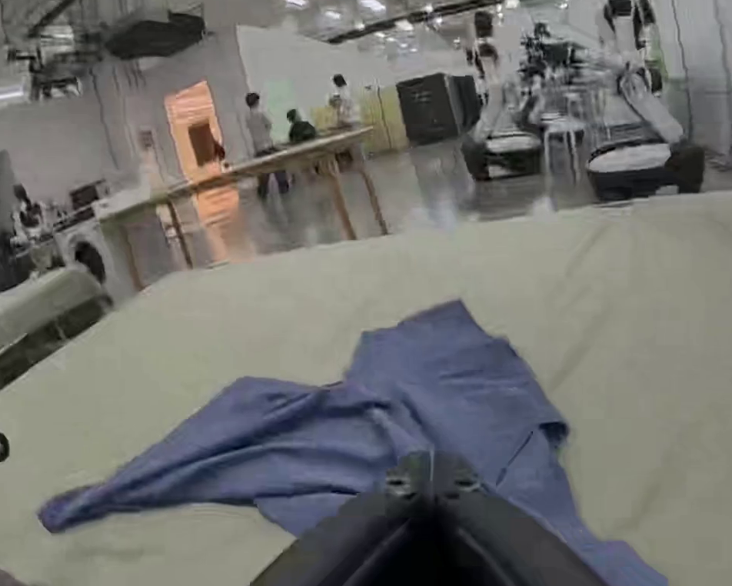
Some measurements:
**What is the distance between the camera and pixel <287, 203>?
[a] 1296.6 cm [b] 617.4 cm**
[b] 617.4 cm

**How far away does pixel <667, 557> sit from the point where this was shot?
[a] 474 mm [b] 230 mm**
[b] 230 mm

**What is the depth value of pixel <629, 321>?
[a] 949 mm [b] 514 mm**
[b] 514 mm

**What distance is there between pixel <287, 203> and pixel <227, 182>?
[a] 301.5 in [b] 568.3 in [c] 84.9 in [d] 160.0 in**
[d] 160.0 in

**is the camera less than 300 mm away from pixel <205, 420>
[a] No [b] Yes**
[a] No

